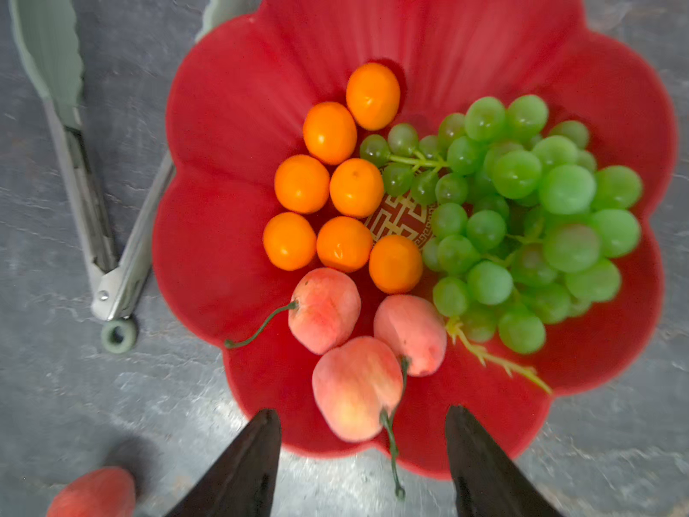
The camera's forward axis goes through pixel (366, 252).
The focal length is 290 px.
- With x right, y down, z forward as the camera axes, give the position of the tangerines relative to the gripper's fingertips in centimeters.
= [-0.2, -8.7, 6.9]
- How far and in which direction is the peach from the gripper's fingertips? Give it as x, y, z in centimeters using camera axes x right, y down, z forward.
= [-0.3, 0.4, 3.3]
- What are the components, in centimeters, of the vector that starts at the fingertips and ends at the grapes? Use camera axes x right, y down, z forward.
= [7.9, -7.3, 3.3]
